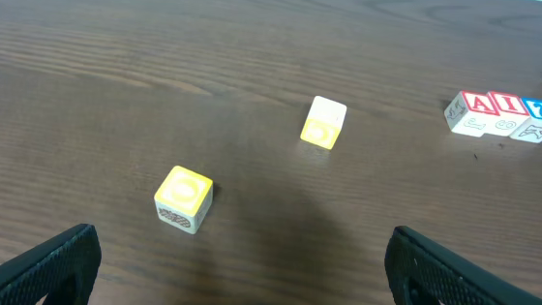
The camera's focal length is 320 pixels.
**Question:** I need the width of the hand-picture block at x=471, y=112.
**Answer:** 4.5cm

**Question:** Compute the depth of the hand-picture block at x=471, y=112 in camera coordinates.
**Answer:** 29.2cm

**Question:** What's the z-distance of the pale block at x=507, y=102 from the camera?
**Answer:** 30.3cm

